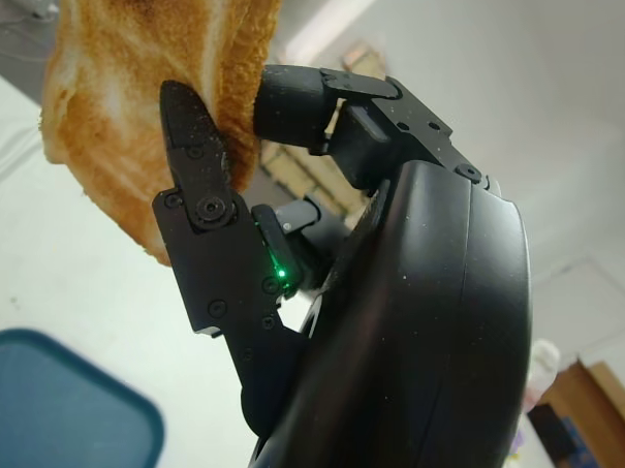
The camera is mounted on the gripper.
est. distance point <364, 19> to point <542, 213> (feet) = 9
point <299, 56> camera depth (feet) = 9
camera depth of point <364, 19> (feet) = 9
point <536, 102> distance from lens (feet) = 9
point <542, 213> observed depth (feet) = 11
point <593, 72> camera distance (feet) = 8
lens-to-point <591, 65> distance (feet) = 8
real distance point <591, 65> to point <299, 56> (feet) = 8
